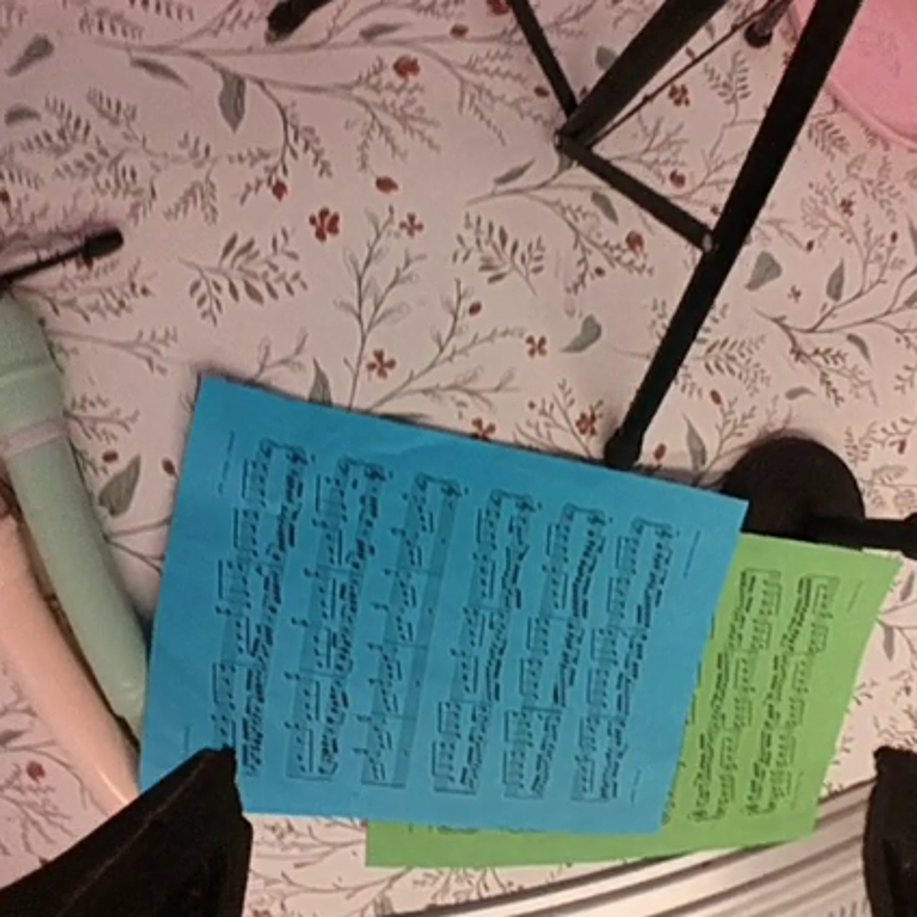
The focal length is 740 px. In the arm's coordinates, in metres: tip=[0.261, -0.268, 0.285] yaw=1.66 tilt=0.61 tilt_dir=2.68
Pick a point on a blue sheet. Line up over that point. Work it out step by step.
Blue sheet: pixel (424, 626)
Spot straight below the gripper: (364, 567)
Error right in the image ≈ 0.030 m
Error up in the image ≈ -0.031 m
Image right, in the arm's axes = (cos(yaw), sin(yaw)) = (cos(1.66), sin(1.66)) = (-0.089, 0.996)
Image up, in the arm's axes = (-sin(yaw), cos(yaw)) = (-0.996, -0.089)
Move = error right × image right + error up × image up = 0.030 × (-0.089, 0.996) + (-0.031) × (-0.996, -0.089) = (0.028, 0.033) m
New position = tip + move = (0.261, -0.268) + (0.028, 0.033) = (0.289, -0.235) m
Length of the move = √(0.028² + 0.033²) = 0.043 m
Lined up already (within 0.02 m)? 0.043 ≥ 0.02, so no
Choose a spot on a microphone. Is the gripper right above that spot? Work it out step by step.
Microphone: pixel (18, 383)
Spot straight below the gripper: (364, 567)
Error right in the image ≈ -0.167 m
Error up in the image ≈ 0.083 m
Image right, in the arm's axes = (cos(yaw), sin(yaw)) = (cos(1.66), sin(1.66)) = (-0.089, 0.996)
Image up, in the arm's axes = (-sin(yaw), cos(yaw)) = (-0.996, -0.089)
Move = error right × image right + error up × image up = -0.167 × (-0.089, 0.996) + 0.083 × (-0.996, -0.089) = (-0.068, -0.174) m
New position = tip + move = (0.261, -0.268) + (-0.068, -0.174) = (0.193, -0.442) m
Length of the move = √((-0.068)² + (-0.174)²) = 0.187 m
Lined up (within 0.02 m)? 0.187 ≥ 0.02, so no
